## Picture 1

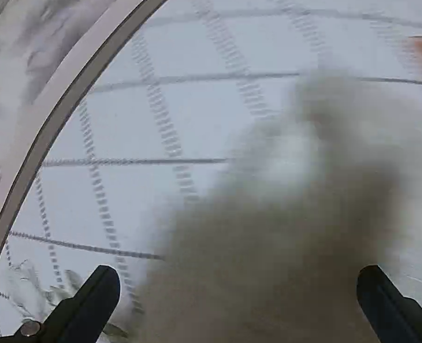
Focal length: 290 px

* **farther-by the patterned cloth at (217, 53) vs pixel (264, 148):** 2.5 cm
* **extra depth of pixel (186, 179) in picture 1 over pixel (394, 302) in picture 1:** 8.8 cm
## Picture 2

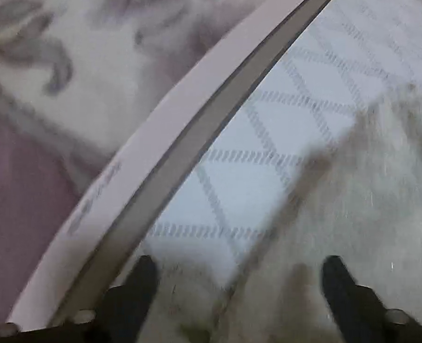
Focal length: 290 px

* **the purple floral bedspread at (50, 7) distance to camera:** 24.7 cm
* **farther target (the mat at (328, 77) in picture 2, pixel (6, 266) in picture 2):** the mat at (328, 77) in picture 2
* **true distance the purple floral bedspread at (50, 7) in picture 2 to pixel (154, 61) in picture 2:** 16.7 cm
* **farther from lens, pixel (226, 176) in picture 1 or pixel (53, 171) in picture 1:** pixel (53, 171) in picture 1
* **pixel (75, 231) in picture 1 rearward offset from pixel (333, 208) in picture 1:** 3.7 cm
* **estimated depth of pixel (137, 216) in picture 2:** 19.2 cm
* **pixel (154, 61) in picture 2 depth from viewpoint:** 23.0 cm
